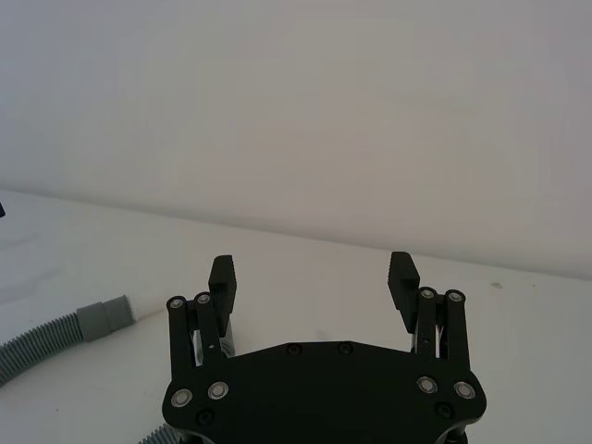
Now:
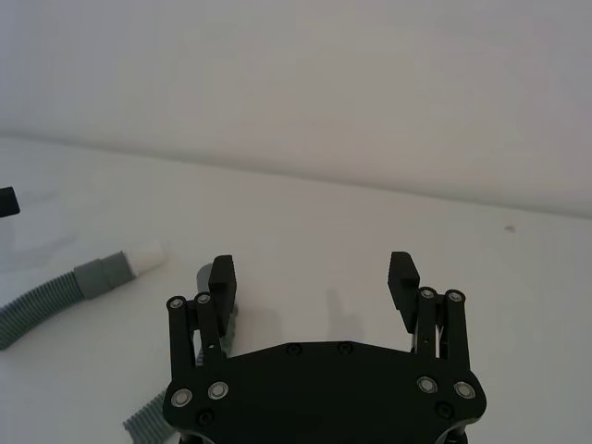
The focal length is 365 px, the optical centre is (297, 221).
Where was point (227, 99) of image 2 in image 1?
[232, 163]
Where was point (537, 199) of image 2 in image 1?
[521, 259]
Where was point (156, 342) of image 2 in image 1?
[151, 385]
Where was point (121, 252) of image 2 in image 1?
[124, 296]
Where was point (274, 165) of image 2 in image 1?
[272, 224]
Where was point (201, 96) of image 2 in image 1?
[208, 160]
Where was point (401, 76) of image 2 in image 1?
[389, 145]
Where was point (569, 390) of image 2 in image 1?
[566, 443]
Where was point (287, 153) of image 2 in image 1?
[285, 212]
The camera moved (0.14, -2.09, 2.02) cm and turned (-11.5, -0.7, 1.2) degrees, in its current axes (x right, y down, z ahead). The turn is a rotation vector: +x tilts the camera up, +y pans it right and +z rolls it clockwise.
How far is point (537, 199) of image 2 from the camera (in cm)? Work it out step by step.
Match in image 1: (521, 259)
Lens distortion: small
With the camera's turn undone = (521, 259) rotated by (11.5, 0.7, -1.2) degrees = (527, 181)
Disparity in y = 181 − 199 = -18 px
Pixels from centre = 181 − 221 = -40 px
Depth = (focal length × move down − pixels from centre × move ahead) / disparity = (365 × (-2.09) − (-40) × 2.02) / (-18) = (-762.85 − (-80.8)) / (-18) = -682.05 / (-18) = 37.9 cm
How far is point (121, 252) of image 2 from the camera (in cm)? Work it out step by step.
Match in image 1: (124, 296)
Lens distortion: small
With the camera's turn undone = (124, 296) rotated by (11.5, 0.7, -1.2) degrees = (134, 225)
Disparity in y = 225 − 252 = -27 px
Pixels from centre = 225 − 221 = 4 px
Depth = (focal length × move down − pixels from centre × move ahead) / disparity = (365 × (-2.09) − 4 × 2.02) / (-27) = (-762.85 − 8.08) / (-27) = -770.93 / (-27) = 28.6 cm
